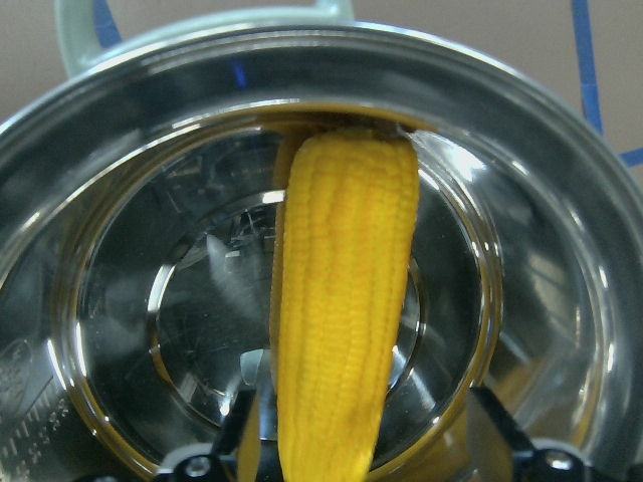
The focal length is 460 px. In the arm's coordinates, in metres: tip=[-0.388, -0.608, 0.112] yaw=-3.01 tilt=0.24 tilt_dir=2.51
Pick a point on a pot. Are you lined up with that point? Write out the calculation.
Pot: at (142, 195)
Spot straight below the gripper: (355, 398)
Error right in the picture ≈ -0.078 m
Error up in the picture ≈ 0.065 m
Picture right, in the arm's axes = (cos(yaw), sin(yaw)) = (cos(-3.01), sin(-3.01)) = (-0.991, -0.131)
Picture up, in the arm's axes = (-sin(yaw), cos(yaw)) = (0.131, -0.991)
Move = error right × picture right + error up × picture up = -0.078 × (-0.991, -0.131) + 0.065 × (0.131, -0.991) = (0.086, -0.054) m
Target = tip + move = (-0.388, -0.608) + (0.086, -0.054) = (-0.302, -0.662) m
Length of the move = √(0.086² + (-0.054)²) = 0.102 m
Lined up (within 0.02 m)? 0.102 ≥ 0.02, so no
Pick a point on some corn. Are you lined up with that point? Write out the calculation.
Corn: at (352, 205)
Spot straight below the gripper: (355, 398)
Error right in the picture ≈ -0.002 m
Error up in the picture ≈ 0.070 m
Picture right, in the arm's axes = (cos(yaw), sin(yaw)) = (cos(-3.01), sin(-3.01)) = (-0.991, -0.131)
Picture up, in the arm's axes = (-sin(yaw), cos(yaw)) = (0.131, -0.991)
Move = error right × picture right + error up × picture up = -0.002 × (-0.991, -0.131) + 0.070 × (0.131, -0.991) = (0.011, -0.069) m
Target = tip + move = (-0.388, -0.608) + (0.011, -0.069) = (-0.377, -0.677) m
Length of the move = √(0.011² + (-0.069)²) = 0.070 m
Lined up (within 0.02 m)? 0.070 ≥ 0.02, so no
